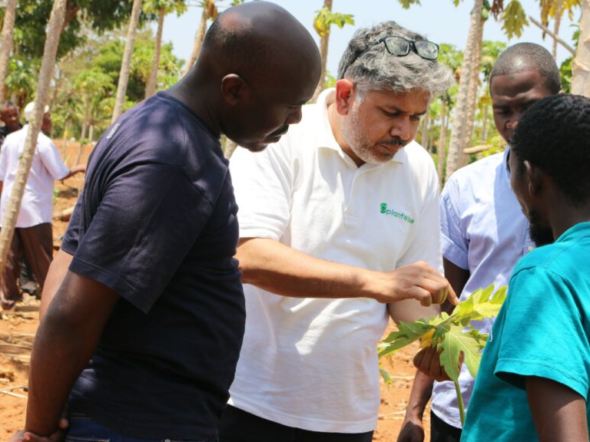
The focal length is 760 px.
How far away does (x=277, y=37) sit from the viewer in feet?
5.69

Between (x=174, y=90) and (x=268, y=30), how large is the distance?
26cm

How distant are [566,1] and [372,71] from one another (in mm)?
9149

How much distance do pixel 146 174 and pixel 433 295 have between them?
1.08 m

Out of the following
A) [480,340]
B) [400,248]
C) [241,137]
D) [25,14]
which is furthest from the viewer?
[25,14]

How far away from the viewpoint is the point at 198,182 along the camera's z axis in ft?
5.17

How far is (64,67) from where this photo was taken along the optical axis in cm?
3566

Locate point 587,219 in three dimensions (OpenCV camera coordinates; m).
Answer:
(0.64, 0.00, 1.63)

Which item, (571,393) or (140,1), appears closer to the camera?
(571,393)

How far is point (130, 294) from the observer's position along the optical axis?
1.50 m

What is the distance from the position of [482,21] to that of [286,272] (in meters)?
12.0

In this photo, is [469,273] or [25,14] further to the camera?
[25,14]

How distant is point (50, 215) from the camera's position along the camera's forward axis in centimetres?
793

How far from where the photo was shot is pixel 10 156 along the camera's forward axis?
7.63 metres

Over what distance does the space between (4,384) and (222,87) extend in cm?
468

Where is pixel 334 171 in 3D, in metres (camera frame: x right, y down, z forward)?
(0.14, -0.17, 2.66)

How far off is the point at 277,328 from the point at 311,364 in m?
0.17

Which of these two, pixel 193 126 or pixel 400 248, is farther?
pixel 400 248

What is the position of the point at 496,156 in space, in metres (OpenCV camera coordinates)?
(0.81, -0.26, 3.01)

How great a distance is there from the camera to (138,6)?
12955 millimetres

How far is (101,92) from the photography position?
3258 cm

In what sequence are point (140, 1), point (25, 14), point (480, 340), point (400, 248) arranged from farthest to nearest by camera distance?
point (25, 14) → point (140, 1) → point (400, 248) → point (480, 340)

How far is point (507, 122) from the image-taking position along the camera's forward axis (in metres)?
2.84
